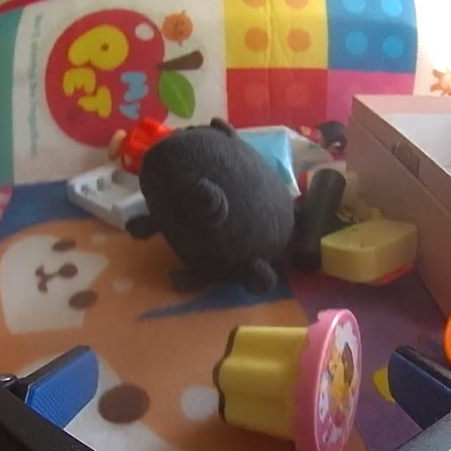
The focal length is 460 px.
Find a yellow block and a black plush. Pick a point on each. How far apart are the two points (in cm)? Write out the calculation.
Yellow block: at (367, 248), depth ≈ 22.5 cm
Black plush: at (218, 208), depth ≈ 21.3 cm
Difference in the image plane ≈ 7.7 cm
Depth difference = 22.5 − 21.3 = 1.2 cm
Total distance = √(difference in the image plane² + depth difference²) = √(7.7² + 1.2²) = 7.8 cm
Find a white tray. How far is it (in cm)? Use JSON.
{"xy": [105, 196], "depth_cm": 32.8}
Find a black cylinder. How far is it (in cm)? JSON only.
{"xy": [319, 214], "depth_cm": 27.0}
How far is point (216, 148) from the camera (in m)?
0.220
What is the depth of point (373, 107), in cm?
34.4
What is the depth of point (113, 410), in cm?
18.1
